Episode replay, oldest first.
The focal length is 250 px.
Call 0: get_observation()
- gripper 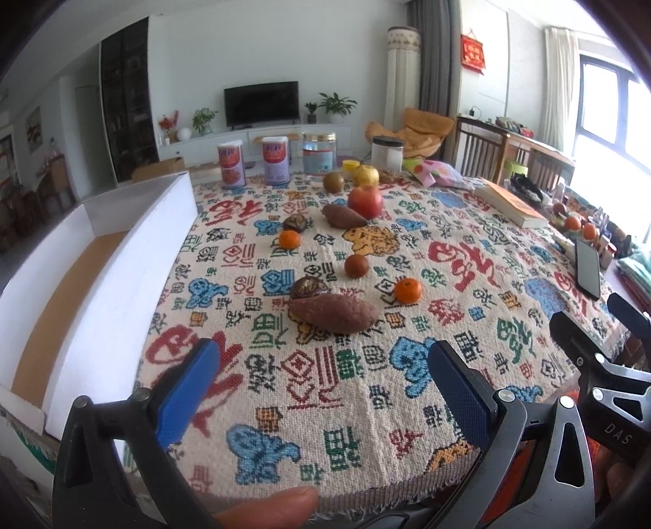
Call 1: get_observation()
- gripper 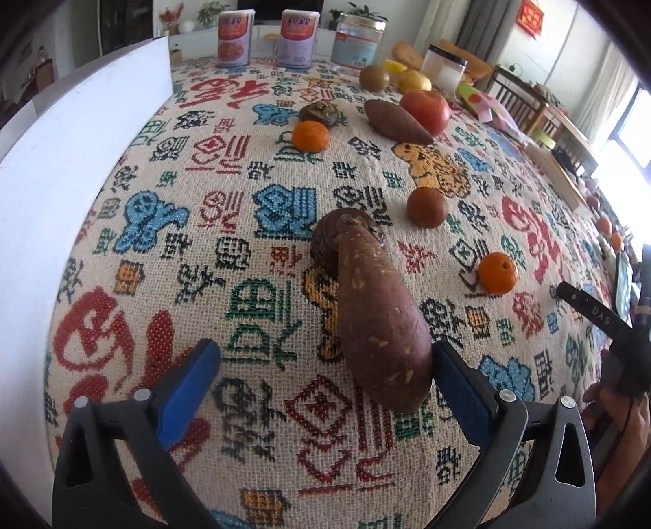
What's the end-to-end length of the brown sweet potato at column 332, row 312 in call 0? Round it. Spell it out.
nine centimetres

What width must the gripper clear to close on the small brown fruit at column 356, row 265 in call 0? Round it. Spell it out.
three centimetres

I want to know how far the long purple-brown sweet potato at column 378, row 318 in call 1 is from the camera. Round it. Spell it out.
nine centimetres

